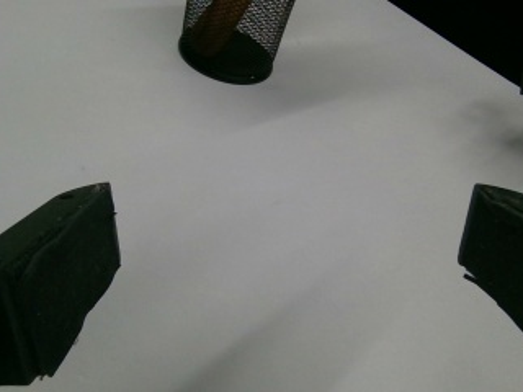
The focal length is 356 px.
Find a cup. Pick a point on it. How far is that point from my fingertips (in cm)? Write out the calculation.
Where the fingertips would meet: pixel (298, 202), depth: about 11.2 cm
Cup: pixel (236, 38), depth: about 26.4 cm
Forward = object depth - fingertip depth = 26.4 - 11.2 = 15.2 cm
Right of the fingertips: about -3.3 cm
Down from the fingertips: about -12.0 cm
Total distance = sqrt(forward^2 + right^2 + down^2) = sqrt(15.2^2 + (-3.3)^2 + (-12.0)^2) = 19.6 cm
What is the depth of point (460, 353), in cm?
19.1
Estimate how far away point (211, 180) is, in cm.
21.5
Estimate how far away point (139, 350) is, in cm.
14.5
